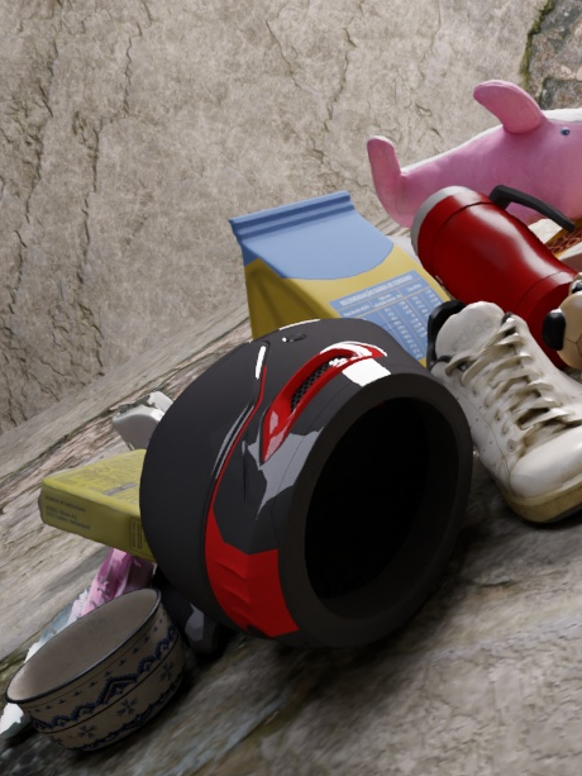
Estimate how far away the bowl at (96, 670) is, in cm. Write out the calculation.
Edges: (31, 724), (177, 628)
Real size ≈ 11.2 cm
Apparent size = √((177 - 31)² + (724 - 628)²) = 175 px
Focal length ≈ 1160 px
Depth = focal length · real size / apparent size = 1160 · 11.2 / 175 = 74.2 cm
